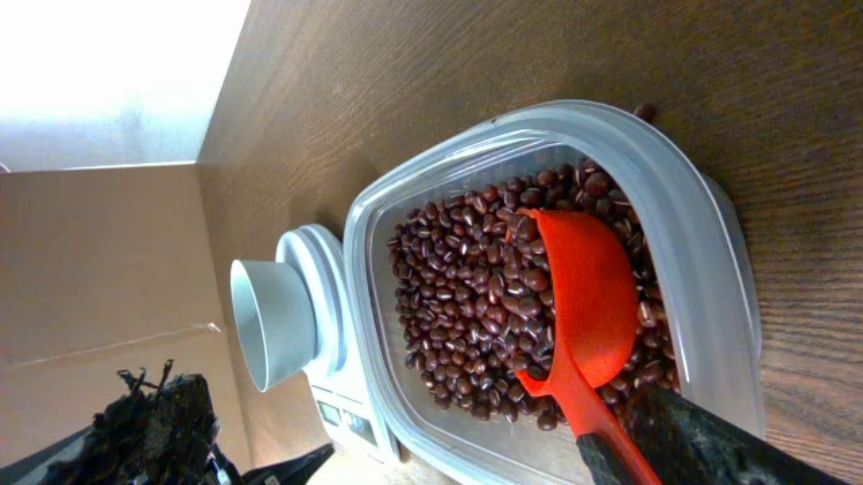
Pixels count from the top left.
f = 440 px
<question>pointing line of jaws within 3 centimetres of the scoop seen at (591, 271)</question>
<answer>no</answer>
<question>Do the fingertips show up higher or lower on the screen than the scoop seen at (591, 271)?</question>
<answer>lower</answer>
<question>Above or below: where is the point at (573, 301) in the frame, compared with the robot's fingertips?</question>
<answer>above</answer>
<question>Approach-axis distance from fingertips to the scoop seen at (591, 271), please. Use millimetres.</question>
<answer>35 millimetres</answer>
